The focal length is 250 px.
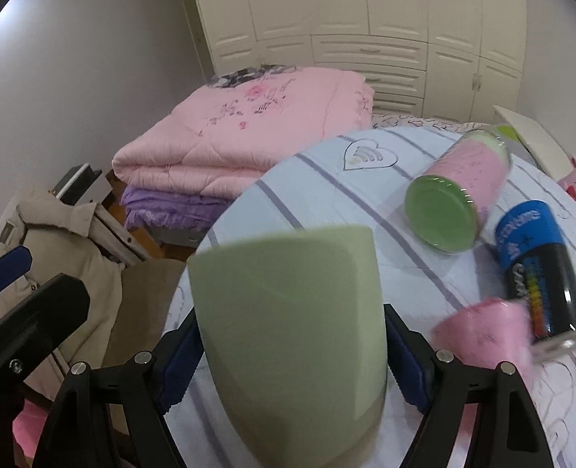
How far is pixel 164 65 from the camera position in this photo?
2209mm

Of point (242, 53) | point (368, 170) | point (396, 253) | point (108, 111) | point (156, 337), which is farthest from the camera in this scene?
point (108, 111)

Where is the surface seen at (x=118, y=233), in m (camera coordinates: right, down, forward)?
(-0.484, -0.006, 0.590)

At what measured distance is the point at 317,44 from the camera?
1.335 meters

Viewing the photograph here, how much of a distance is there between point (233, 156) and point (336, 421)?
68.1 cm

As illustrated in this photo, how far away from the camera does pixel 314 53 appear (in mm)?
1391

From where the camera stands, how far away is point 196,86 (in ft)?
9.304

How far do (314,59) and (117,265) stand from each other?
169.5 centimetres

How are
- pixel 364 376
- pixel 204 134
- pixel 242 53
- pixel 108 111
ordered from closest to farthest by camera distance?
pixel 364 376, pixel 204 134, pixel 242 53, pixel 108 111

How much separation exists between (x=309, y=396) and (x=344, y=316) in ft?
0.095

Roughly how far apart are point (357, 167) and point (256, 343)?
0.221 metres

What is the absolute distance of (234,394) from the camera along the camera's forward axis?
76mm

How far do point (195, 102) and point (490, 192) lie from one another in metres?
1.187

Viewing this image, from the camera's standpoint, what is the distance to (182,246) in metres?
1.169

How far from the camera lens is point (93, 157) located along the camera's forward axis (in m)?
1.727

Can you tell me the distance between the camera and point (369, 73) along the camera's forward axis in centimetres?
139.2

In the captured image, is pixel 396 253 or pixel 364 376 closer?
pixel 364 376

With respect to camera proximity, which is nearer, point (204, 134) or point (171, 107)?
point (204, 134)

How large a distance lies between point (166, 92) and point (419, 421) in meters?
3.308

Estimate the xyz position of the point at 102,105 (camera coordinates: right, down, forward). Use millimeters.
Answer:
(-1781, -1246, 1642)

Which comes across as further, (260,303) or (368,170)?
(368,170)

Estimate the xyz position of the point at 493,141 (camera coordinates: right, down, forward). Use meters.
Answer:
(0.198, -0.093, 0.167)

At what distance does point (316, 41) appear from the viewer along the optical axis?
131.4 cm
